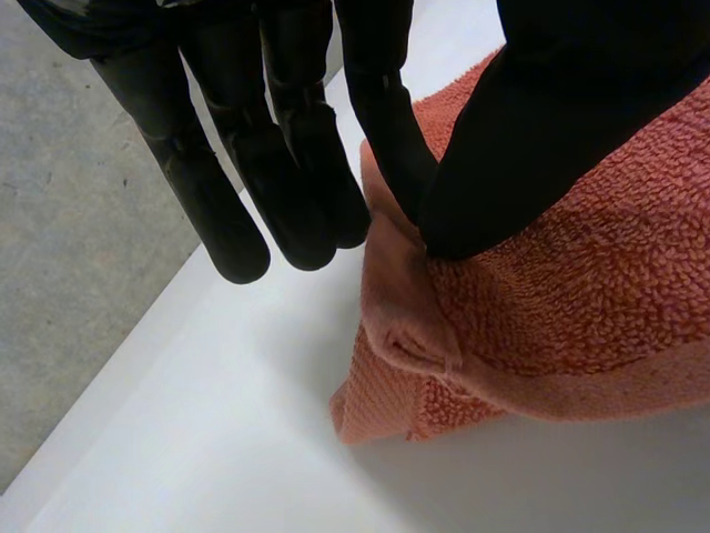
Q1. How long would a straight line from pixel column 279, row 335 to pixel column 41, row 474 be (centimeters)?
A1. ~30.2 centimeters

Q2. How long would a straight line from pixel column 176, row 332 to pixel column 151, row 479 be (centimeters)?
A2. ~13.3 centimeters

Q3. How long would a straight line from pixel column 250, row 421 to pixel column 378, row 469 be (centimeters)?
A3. ~7.3 centimeters

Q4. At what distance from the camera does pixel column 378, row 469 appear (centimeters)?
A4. ~11.8 centimeters

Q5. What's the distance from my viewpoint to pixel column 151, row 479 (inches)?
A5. ~7.9 inches

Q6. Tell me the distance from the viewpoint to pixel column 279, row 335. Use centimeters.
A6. ~20.1 centimeters

